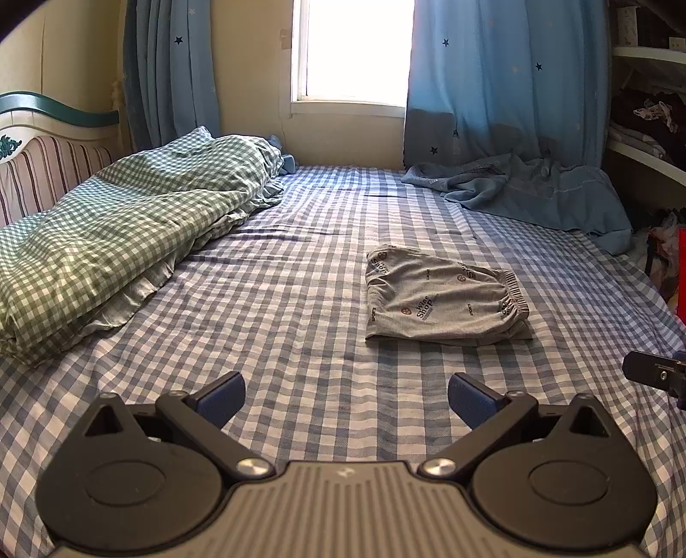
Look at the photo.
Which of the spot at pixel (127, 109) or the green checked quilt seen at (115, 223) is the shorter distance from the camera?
the green checked quilt seen at (115, 223)

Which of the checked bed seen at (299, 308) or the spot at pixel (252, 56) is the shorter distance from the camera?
the checked bed seen at (299, 308)

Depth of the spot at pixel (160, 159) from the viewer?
78.2 centimetres

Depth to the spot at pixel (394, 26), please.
97.7 centimetres

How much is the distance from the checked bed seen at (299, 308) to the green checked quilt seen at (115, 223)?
43.5 centimetres

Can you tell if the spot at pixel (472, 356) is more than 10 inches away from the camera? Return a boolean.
true

